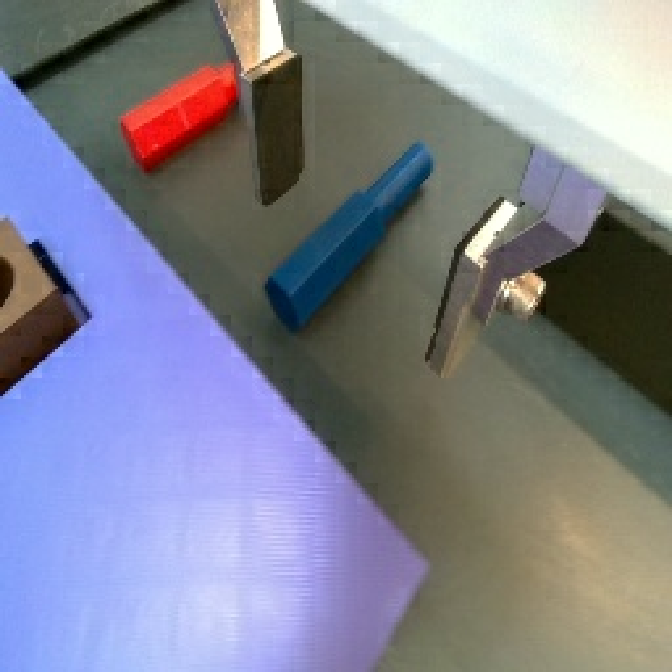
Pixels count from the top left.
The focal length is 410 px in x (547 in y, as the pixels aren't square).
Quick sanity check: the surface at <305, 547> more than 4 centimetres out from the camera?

Yep.

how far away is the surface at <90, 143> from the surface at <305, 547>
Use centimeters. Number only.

22.9

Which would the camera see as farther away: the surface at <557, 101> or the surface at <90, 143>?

surface at <90, 143>

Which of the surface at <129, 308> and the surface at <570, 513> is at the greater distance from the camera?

surface at <570, 513>

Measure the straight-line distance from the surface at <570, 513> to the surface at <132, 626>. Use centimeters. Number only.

14.3

